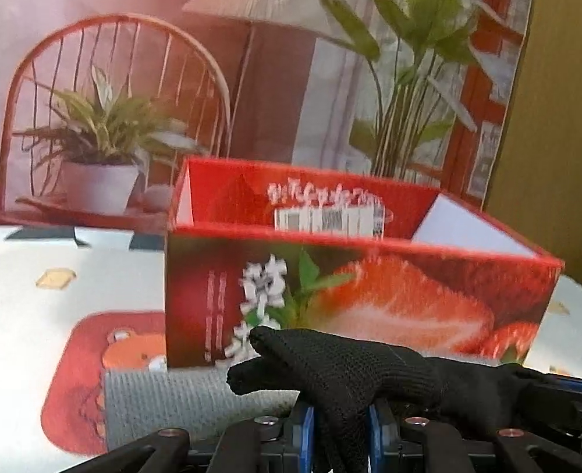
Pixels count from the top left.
camera distance the printed backdrop at (173,51) minus the red strawberry box at (359,301): 374 mm
distance camera to the black knit glove at (347,377): 126 mm
the grey knit cloth at (173,406) depth from viewpoint: 220 mm
lens-to-point (418,366) distance: 142 mm
point (43,113) observed depth: 650 mm
point (352,334) camera range: 286 mm
